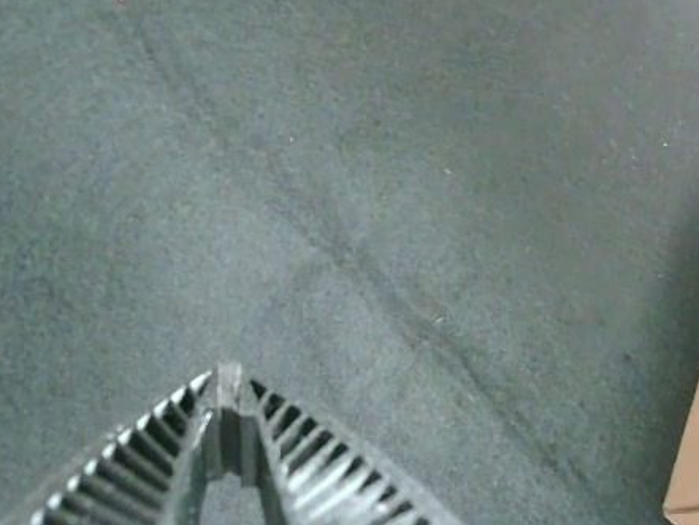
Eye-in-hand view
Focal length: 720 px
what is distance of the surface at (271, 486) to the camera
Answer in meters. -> Roughly 0.100 meters.
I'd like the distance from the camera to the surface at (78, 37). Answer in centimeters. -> Roughly 21.9 centimeters.
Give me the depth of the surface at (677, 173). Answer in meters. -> I'd say 0.324 meters.
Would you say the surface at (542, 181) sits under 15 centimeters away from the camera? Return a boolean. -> False
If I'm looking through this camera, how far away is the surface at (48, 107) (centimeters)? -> That's 20.4 centimeters.
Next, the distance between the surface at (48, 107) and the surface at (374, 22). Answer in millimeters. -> Roughly 133 millimeters.
